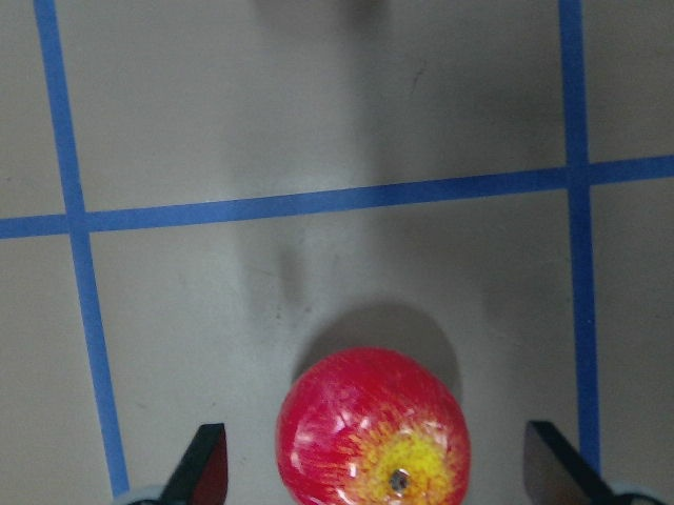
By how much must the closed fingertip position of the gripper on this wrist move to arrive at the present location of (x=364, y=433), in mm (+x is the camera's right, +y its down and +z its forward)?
(-4, 6, 12)

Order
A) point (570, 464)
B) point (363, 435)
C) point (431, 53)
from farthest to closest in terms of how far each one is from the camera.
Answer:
point (431, 53), point (363, 435), point (570, 464)

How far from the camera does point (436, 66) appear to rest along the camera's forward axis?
0.22 meters

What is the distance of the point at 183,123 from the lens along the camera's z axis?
0.749 feet

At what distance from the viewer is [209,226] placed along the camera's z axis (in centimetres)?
23.4

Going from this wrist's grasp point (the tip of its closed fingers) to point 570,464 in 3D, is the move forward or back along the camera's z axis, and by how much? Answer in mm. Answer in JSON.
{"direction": "back", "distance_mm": 42}

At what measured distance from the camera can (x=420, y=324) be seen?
236 millimetres

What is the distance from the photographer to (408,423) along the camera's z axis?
0.17 metres

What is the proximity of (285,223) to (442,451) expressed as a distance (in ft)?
0.40

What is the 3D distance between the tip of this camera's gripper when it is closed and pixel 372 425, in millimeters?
13

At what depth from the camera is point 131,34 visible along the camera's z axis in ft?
0.73

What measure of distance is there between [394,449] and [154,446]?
0.14 m

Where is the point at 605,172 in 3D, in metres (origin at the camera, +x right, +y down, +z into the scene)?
(0.120, -0.037, 0.222)

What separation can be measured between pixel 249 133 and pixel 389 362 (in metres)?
0.12

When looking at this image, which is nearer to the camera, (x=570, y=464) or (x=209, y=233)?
(x=570, y=464)

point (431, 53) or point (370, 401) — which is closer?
point (370, 401)

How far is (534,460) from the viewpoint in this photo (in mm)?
138

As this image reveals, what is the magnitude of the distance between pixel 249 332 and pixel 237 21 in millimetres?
146

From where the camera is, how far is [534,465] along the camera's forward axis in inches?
5.44

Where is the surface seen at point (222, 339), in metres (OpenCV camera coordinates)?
(-0.059, 0.043, 0.241)

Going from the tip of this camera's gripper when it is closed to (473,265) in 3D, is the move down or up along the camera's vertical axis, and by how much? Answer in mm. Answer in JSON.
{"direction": "up", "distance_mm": 52}

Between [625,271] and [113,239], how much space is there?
0.802 feet

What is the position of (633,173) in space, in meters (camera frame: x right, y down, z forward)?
(0.133, -0.036, 0.221)

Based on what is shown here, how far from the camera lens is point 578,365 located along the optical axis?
234 mm

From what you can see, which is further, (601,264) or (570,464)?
(601,264)

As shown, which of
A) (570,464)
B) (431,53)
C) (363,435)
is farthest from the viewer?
(431,53)

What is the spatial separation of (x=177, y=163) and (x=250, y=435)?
14.0 cm
